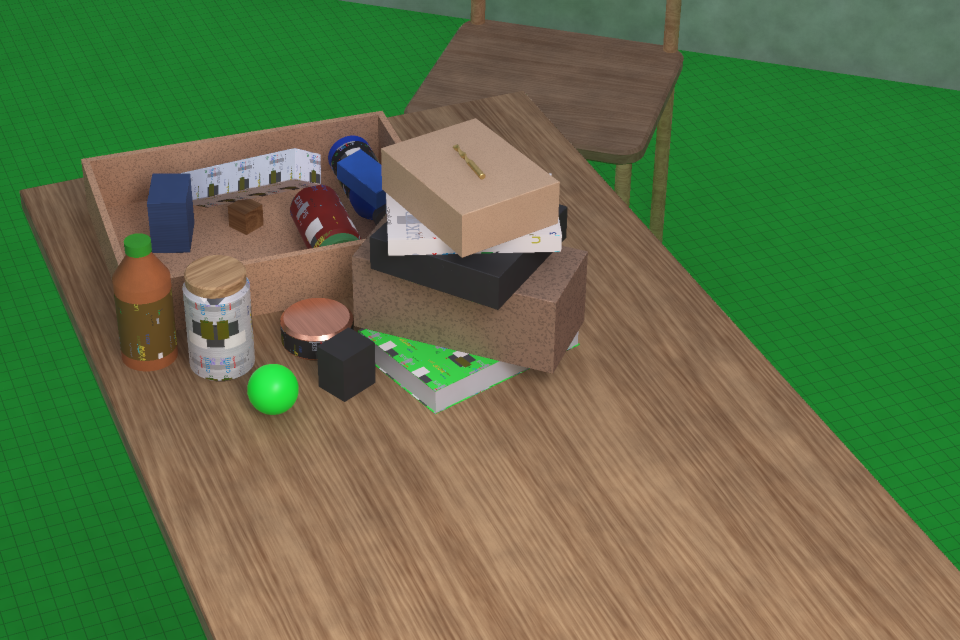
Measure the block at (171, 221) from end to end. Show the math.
Physical size ≈ 9.8 cm
Opposite edges: (168, 174), (173, 252)
Apparent size = √((173 - 168)² + (252 - 174)²) = 78 px
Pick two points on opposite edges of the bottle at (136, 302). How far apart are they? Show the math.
Physical size ≈ 6.4 cm
Opposite edges: (115, 305), (172, 299)
Apparent size = √((172 - 115)² + (305 - 299)²) = 57 px
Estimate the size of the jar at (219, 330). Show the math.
Physical size ≈ 14.4 cm
Opposite edges: (213, 255), (223, 380)
Apparent size = √((223 - 213)² + (380 - 255)²) = 125 px
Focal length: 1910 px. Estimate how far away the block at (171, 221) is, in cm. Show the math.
Distance = focal length × physical size / apparent size = 1910 × 9.8 / 78 = 240.0 cm
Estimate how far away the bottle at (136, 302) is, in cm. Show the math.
Distance = focal length × physical size / apparent size = 1910 × 6.4 / 57 = 214.5 cm
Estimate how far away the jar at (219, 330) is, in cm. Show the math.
Distance = focal length × physical size / apparent size = 1910 × 14.4 / 125 = 220.0 cm
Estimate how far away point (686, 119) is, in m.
4.32
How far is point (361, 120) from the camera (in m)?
2.52
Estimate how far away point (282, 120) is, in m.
4.30
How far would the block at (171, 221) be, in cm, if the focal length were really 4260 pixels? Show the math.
Distance = focal length × physical size / apparent size = 4260 × 9.8 / 78 = 535.2 cm
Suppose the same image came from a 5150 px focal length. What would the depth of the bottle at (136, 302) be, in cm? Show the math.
Distance = focal length × physical size / apparent size = 5150 × 6.4 / 57 = 578.2 cm
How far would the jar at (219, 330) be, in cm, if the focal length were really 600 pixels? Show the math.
Distance = focal length × physical size / apparent size = 600 × 14.4 / 125 = 69.1 cm
